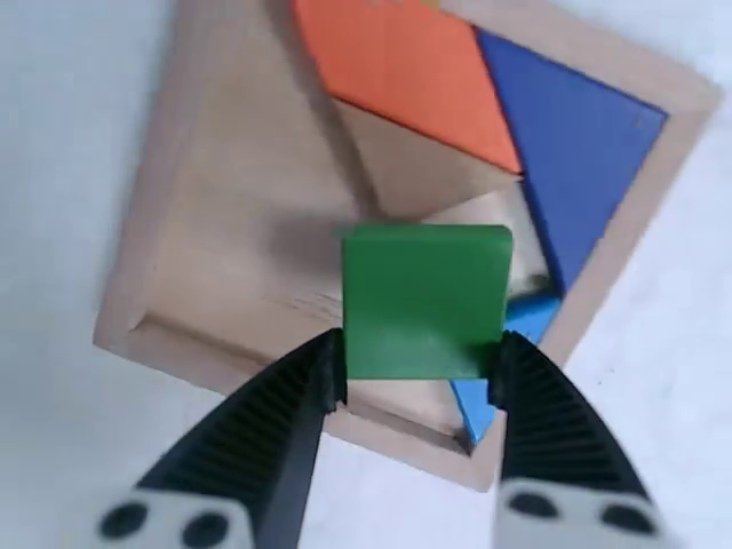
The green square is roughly 36 millimetres across.
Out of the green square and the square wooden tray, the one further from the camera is the square wooden tray.
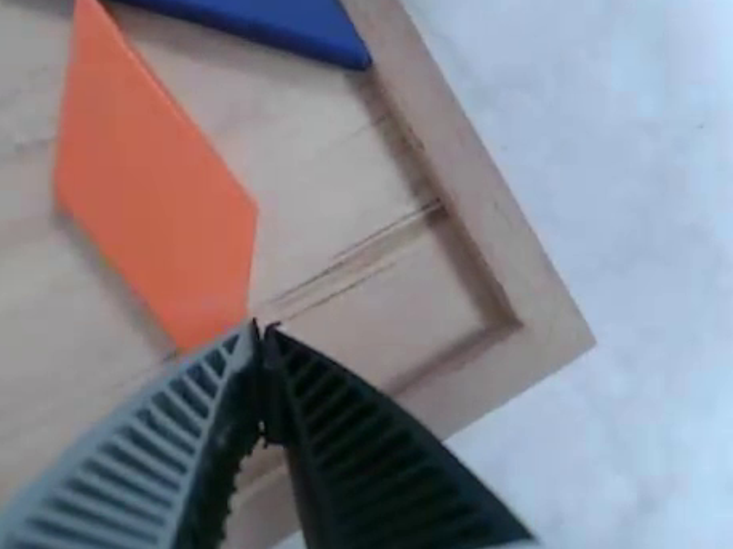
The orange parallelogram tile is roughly 27 millimetres across.
